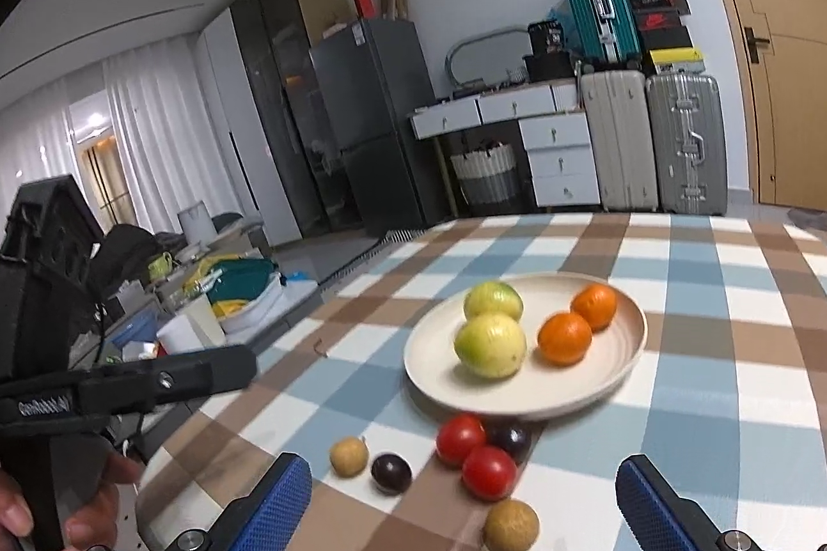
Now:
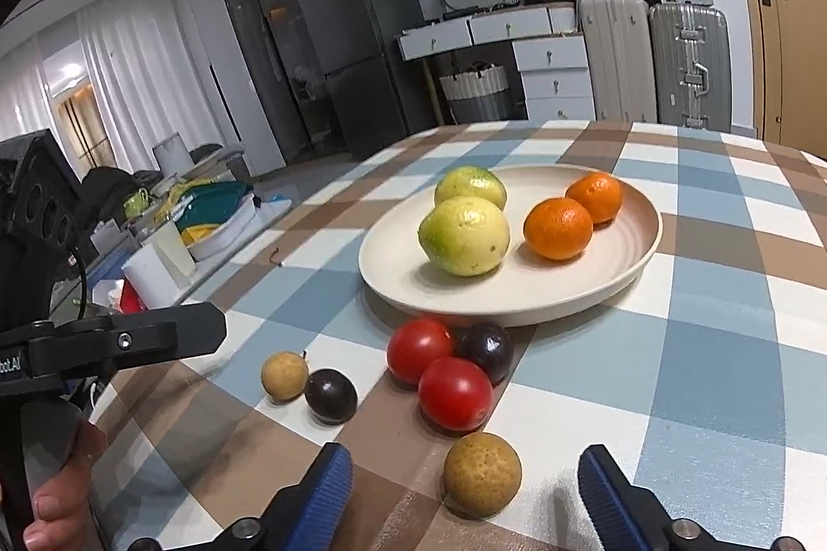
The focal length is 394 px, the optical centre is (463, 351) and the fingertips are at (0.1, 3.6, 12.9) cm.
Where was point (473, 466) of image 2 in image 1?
[506, 521]
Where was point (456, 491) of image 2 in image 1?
[493, 539]
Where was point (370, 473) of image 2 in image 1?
[425, 530]
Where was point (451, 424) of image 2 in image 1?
[487, 494]
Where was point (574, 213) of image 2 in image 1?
[577, 326]
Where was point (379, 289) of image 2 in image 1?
[424, 389]
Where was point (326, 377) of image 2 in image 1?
[389, 460]
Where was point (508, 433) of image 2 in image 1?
[528, 499]
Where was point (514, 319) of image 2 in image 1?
[532, 416]
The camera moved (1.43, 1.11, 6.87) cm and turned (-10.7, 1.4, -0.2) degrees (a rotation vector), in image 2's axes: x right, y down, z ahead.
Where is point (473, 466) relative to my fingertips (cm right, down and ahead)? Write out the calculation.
Same point in image 1: (506, 521)
Lens distortion: too large to triangulate
Estimated depth ~ 14.2 cm
Right of the camera ~ 0.4 cm
Down from the camera ~ 4.3 cm
From the fingertips = (right, down, depth) - fingertips = (0.4, 4.3, 14.2) - (0.1, 3.6, 12.9) = (0.3, 0.7, 1.3) cm
Is that point where the fingertips would close? maybe
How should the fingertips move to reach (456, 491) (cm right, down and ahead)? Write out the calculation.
Same point in image 1: (493, 539)
Lens distortion: too large to triangulate
Estimated depth ~ 14.3 cm
Right of the camera ~ -0.3 cm
Down from the camera ~ 5.3 cm
From the fingertips = (right, down, depth) - fingertips = (-0.3, 5.3, 14.3) - (0.1, 3.6, 12.9) = (-0.4, 1.7, 1.4) cm
Is that point where the fingertips would close? no
